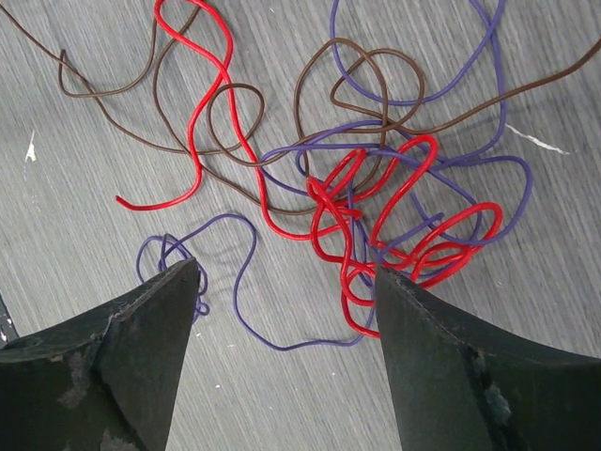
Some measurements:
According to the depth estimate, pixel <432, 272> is 18 centimetres from the camera.
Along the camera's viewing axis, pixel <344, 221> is 18 centimetres out.
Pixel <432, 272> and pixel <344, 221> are 5 centimetres apart.
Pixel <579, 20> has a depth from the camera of 15 centimetres.
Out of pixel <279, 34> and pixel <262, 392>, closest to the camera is pixel <279, 34>.
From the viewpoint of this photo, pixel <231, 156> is 21 centimetres away.
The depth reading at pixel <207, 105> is 21 centimetres.
